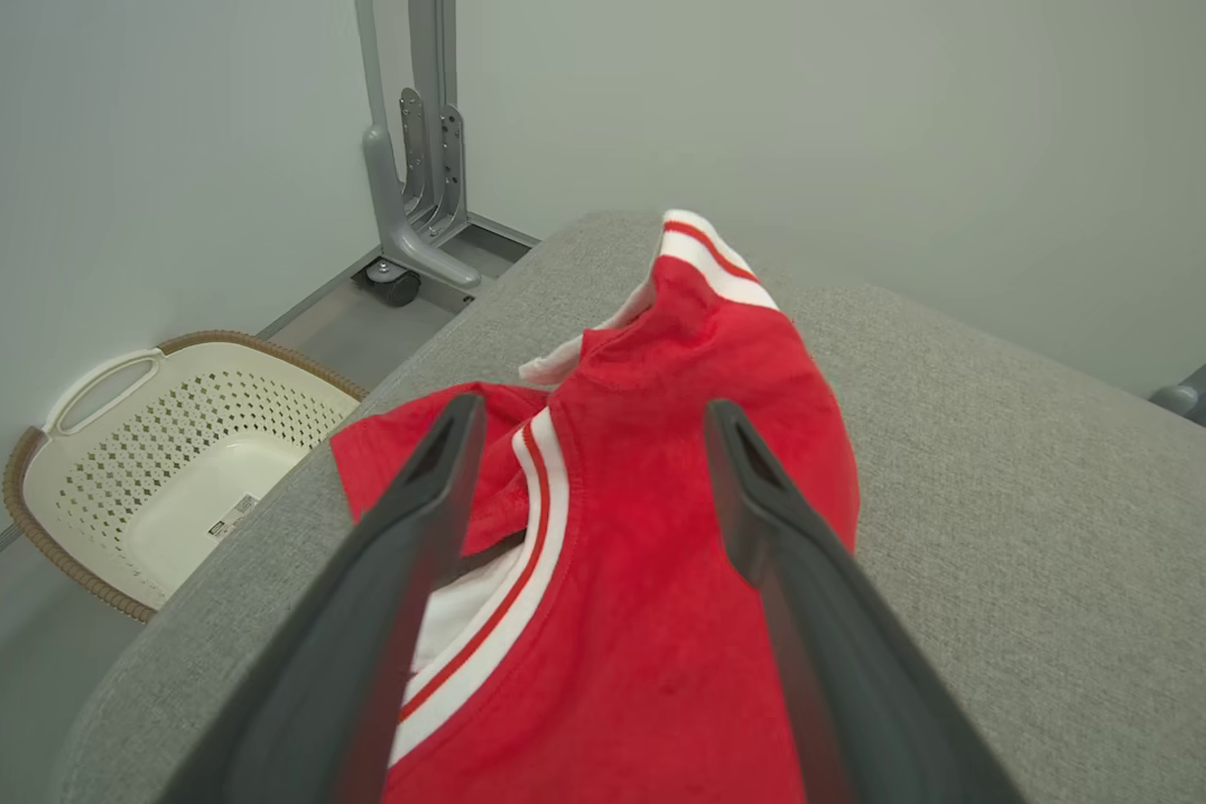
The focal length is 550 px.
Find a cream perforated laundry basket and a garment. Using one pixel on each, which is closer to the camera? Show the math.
Cream perforated laundry basket: pixel (161, 471), depth: about 53.4 cm
Garment: pixel (634, 492), depth: about 17.0 cm
Comparison: 17.0 < 53.4
Answer: garment
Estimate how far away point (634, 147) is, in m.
0.581
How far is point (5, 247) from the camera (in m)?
0.367
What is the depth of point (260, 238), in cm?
56.3
